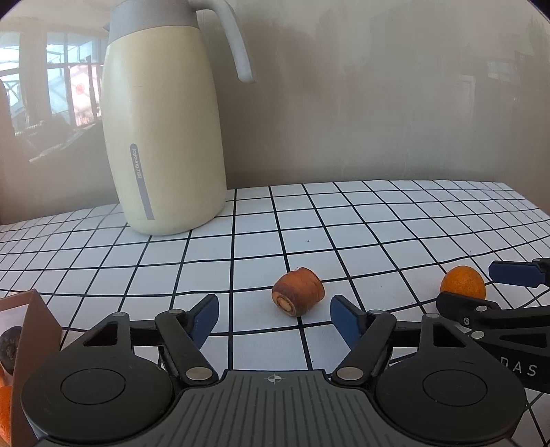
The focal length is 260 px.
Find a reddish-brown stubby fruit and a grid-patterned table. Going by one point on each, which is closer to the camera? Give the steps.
Reddish-brown stubby fruit: at (298, 291), depth ≈ 15.9 cm
Grid-patterned table: at (344, 220), depth ≈ 27.7 cm
Compare the depths: 15.9 < 27.7
Closer to the camera: reddish-brown stubby fruit
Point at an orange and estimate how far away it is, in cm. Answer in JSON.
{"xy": [463, 282], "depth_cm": 14.5}
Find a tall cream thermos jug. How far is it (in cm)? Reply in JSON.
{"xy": [165, 138], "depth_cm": 20.9}
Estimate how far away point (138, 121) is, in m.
0.194
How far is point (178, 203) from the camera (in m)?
0.244
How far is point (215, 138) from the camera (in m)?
0.254
